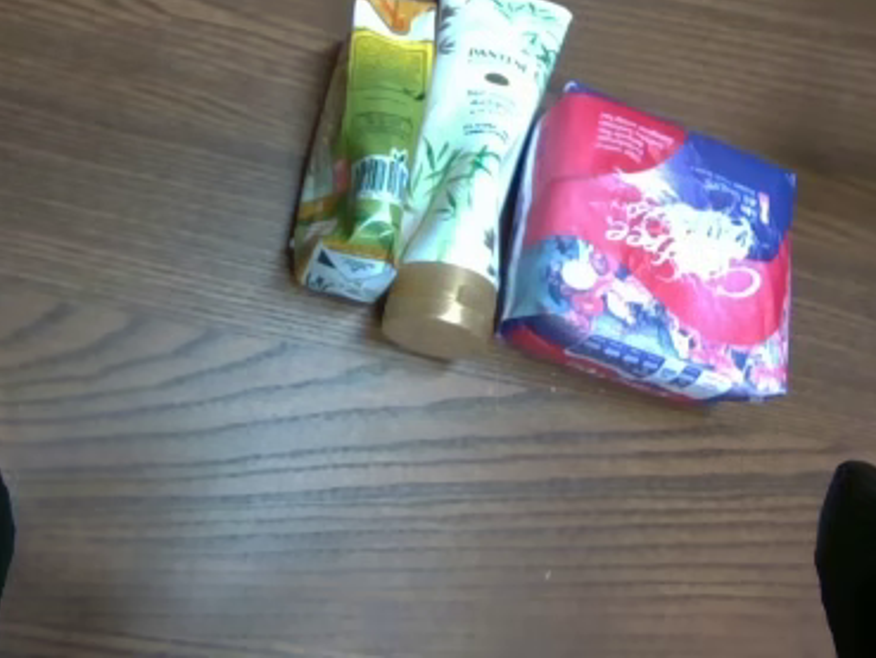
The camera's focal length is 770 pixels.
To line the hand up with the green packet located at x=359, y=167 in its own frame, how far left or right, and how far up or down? left 1.7 centimetres, then down 4.3 centimetres
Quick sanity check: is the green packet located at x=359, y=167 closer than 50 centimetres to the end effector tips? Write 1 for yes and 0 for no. 1
